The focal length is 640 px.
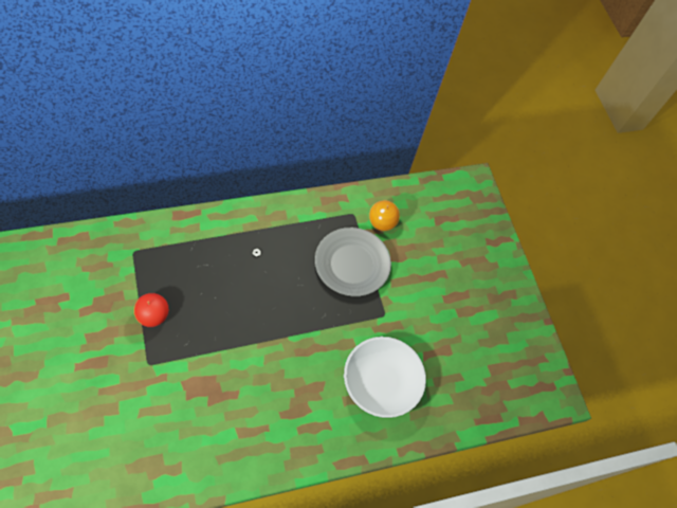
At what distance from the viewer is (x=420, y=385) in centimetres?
120.4

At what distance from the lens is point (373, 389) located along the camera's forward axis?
1216mm

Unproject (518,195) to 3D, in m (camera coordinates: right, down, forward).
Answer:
(0.687, -0.224, 2.441)

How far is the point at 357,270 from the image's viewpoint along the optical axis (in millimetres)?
1328

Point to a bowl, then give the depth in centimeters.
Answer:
[384, 377], 122.9 centimeters

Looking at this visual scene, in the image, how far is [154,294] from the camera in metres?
1.21

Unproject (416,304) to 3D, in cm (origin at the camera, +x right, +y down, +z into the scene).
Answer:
(15.9, 10.3, 131.2)

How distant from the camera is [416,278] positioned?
1.34 meters

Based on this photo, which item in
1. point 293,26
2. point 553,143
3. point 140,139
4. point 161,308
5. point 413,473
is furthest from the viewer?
point 553,143

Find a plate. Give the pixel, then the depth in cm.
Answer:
(352, 261), 133.6 cm

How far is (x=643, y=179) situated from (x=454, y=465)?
1401 millimetres

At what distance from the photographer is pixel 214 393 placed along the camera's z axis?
3.888 feet

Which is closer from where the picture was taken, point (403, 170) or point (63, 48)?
point (63, 48)

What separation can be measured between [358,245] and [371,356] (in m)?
0.25

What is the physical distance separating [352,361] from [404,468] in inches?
33.72

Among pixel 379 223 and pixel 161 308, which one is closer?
pixel 161 308

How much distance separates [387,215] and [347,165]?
2.177 ft

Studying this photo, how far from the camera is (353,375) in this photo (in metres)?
1.22

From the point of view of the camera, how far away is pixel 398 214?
1352 mm
